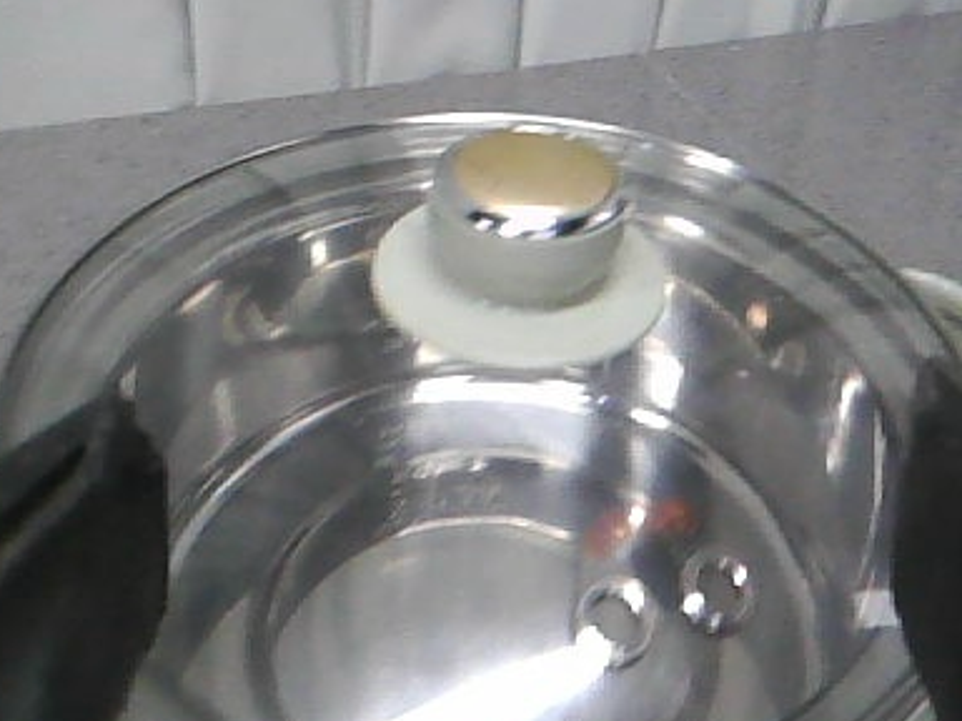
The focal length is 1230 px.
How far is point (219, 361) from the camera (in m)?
0.33
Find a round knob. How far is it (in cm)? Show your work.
Position in the image: (527, 209)
Edge pixels: (432, 219), (622, 219)
Apparent size = 622 - 432 = 190 px
True size: about 4.2 cm
Distance = focal length * true size / apparent size = 1230 * 4.2 / 190 = 27.2 cm
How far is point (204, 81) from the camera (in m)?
0.66
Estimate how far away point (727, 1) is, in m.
0.78
